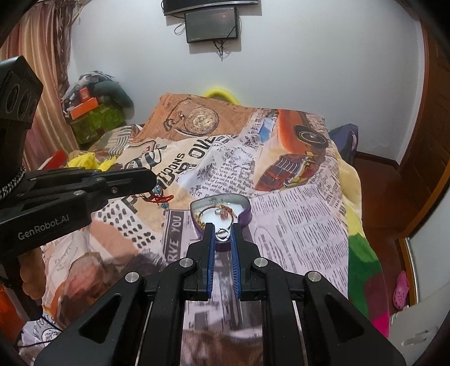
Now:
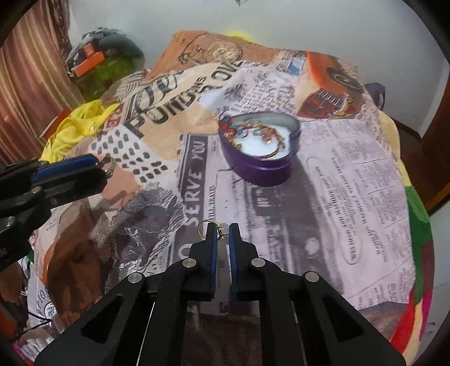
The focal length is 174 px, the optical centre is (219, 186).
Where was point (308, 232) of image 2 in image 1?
hidden
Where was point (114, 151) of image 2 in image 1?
[116, 221]
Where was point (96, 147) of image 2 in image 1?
[102, 215]
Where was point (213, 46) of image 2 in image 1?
[194, 113]
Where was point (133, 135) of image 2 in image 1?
[129, 210]
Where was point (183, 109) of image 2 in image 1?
[165, 187]
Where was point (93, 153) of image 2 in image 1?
[99, 219]
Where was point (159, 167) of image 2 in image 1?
[149, 237]
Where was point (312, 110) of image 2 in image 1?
[268, 183]
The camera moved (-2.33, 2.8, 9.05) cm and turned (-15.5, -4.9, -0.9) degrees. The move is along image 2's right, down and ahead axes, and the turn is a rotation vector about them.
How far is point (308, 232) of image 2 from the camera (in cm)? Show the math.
Same point in image 1: hidden, so can't triangulate
Depth by eye ≈ 13.2 cm
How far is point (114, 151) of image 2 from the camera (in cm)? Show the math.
Same point in image 1: (116, 221)
Lens distortion: too large to triangulate
Depth by eye ≈ 18.7 cm
